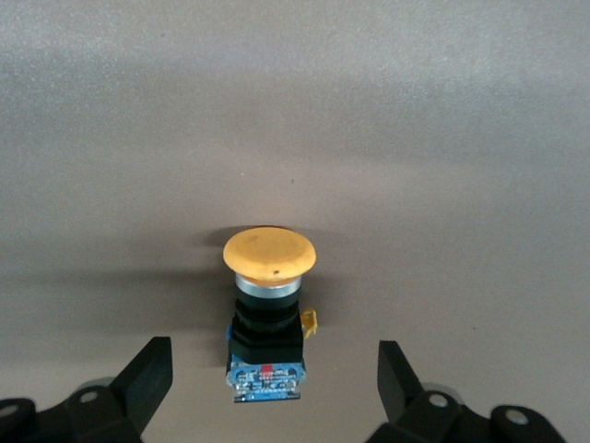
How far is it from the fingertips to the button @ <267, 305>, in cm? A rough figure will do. Approximately 4 cm.
